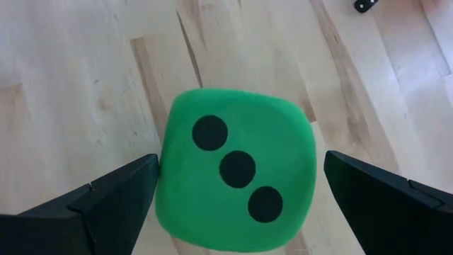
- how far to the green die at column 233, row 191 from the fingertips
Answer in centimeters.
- Around 1.4 centimeters to the green die at column 233, row 191.
